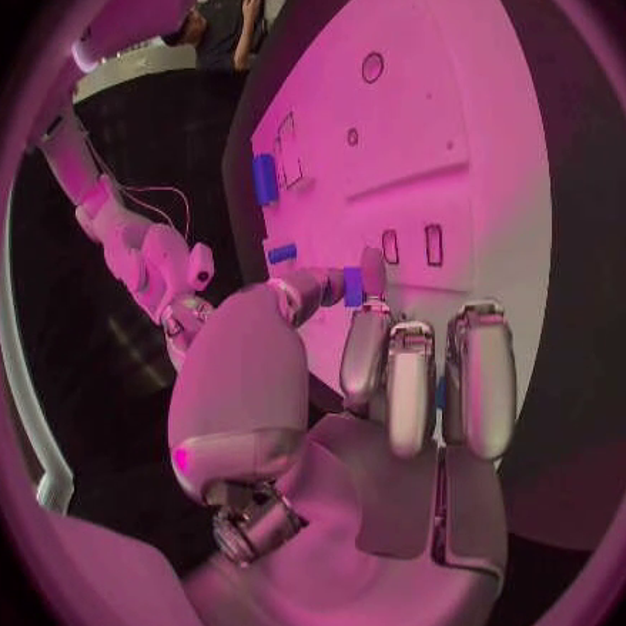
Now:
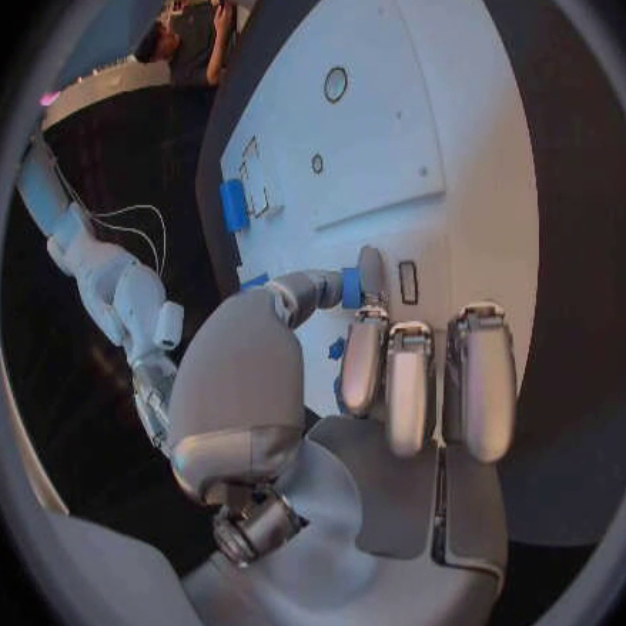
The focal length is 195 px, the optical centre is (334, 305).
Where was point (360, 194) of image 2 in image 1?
[392, 165]
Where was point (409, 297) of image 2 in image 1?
[434, 259]
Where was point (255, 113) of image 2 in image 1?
[291, 92]
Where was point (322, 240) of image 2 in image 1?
[353, 208]
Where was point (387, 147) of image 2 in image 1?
[418, 124]
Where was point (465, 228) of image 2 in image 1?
[486, 198]
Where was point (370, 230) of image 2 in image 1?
[399, 198]
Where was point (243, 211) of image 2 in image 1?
[273, 184]
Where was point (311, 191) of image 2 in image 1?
[345, 163]
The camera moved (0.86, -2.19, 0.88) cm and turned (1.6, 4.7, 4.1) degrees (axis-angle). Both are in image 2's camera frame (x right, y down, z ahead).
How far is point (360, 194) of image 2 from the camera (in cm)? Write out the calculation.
Same point in image 1: (392, 165)
Lens distortion: too large to triangulate
Depth ≈ 12.2 cm
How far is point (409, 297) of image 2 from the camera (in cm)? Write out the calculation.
Same point in image 1: (434, 259)
Lens distortion: too large to triangulate
Depth ≈ 12.0 cm
